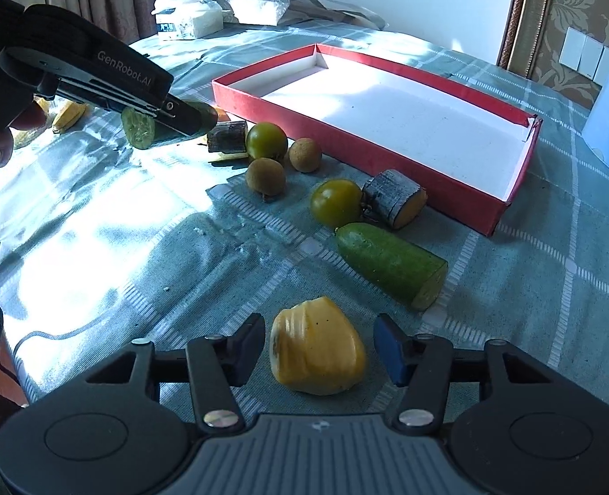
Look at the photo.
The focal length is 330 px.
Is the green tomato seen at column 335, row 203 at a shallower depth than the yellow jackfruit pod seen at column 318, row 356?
no

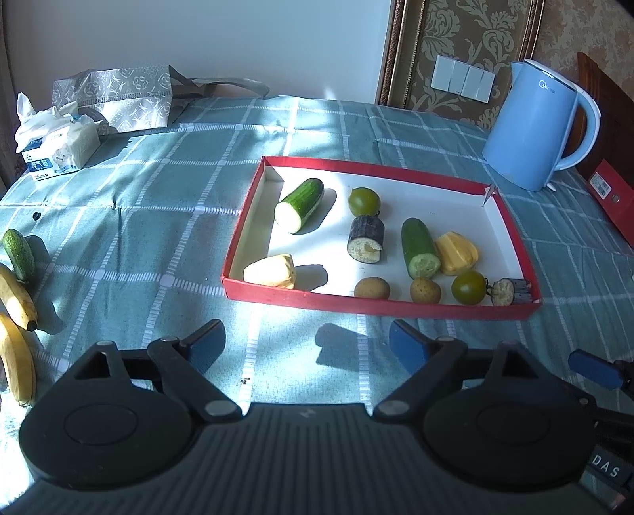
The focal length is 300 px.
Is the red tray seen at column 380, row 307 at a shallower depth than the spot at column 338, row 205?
yes

